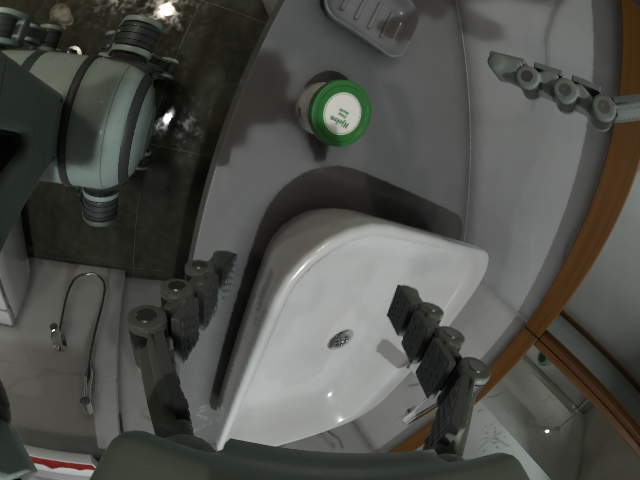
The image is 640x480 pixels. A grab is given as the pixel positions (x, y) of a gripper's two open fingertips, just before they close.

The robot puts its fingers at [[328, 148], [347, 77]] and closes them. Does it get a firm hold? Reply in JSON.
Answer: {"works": true}

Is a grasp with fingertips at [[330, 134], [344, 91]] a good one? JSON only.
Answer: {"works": false, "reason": "too_narrow"}

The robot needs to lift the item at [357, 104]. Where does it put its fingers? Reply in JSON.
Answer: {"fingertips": [[317, 148], [337, 71]]}

